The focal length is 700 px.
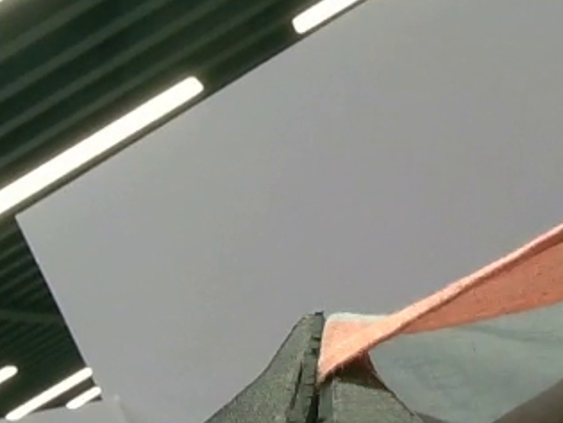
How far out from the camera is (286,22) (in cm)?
266.5

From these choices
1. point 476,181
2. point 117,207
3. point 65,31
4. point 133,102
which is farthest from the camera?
point 133,102

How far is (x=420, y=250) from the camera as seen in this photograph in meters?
0.846

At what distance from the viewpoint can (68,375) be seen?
12.044 ft

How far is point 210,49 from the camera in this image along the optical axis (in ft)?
8.823

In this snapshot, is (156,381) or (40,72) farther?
(40,72)

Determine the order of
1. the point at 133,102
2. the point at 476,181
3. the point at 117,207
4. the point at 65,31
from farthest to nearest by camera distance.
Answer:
the point at 133,102
the point at 65,31
the point at 117,207
the point at 476,181

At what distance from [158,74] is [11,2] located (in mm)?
567

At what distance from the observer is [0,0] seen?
85.58 inches

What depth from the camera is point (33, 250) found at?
3.203 feet

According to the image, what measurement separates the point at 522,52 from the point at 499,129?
10.6 cm

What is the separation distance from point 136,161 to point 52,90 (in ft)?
5.636

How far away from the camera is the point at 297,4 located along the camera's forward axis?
265.6 centimetres

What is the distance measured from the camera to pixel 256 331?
88.0 cm

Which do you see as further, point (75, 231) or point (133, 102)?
point (133, 102)

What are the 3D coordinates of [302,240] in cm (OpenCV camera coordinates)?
(2.9, 3.6, 88.6)

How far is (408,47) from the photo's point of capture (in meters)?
0.896

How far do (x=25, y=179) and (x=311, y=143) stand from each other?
2146 millimetres

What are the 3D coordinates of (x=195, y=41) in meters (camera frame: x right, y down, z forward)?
(-0.305, -0.618, 2.587)

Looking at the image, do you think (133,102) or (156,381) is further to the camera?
(133,102)

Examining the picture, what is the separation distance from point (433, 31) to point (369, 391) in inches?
33.60

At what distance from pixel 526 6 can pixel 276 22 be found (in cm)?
189.1

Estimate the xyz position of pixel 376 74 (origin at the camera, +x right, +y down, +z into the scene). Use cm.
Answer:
(12.4, -17.9, 90.1)
